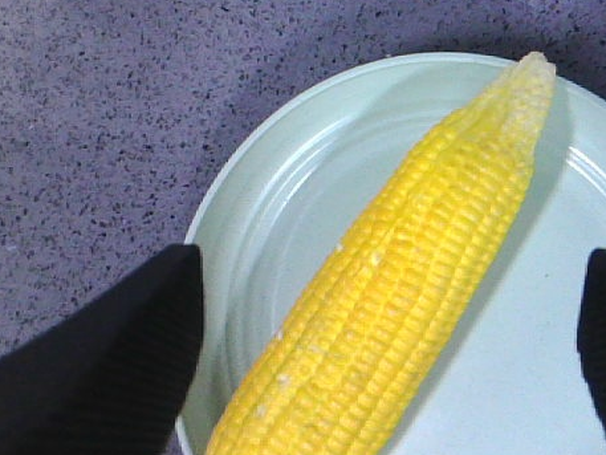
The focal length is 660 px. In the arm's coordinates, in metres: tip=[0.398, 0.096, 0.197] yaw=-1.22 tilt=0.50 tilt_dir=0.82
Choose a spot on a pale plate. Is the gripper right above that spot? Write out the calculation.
Pale plate: at (501, 402)
Spot straight below the gripper: (457, 249)
Gap right in the picture ~ 0.011 m
Gap up in the picture ~ -0.053 m
Picture right, in the arm's axes = (cos(yaw), sin(yaw)) = (cos(-1.22), sin(-1.22)) = (0.344, -0.939)
Picture up, in the arm's axes = (-sin(yaw), cos(yaw)) = (0.939, 0.344)
Move = gap right * picture right + gap up * picture up = 0.011 * (0.344, -0.939) + (-0.053) * (0.939, 0.344) = (-0.046, -0.029) m
Goal = tip + move = (0.398, 0.096) + (-0.046, -0.029) = (0.352, 0.067) m
Distance to move = sqrt((-0.046)**2 + (-0.029)**2) = 0.054 m
Lined up (within 0.02 m)? 0.054 >= 0.02, so no
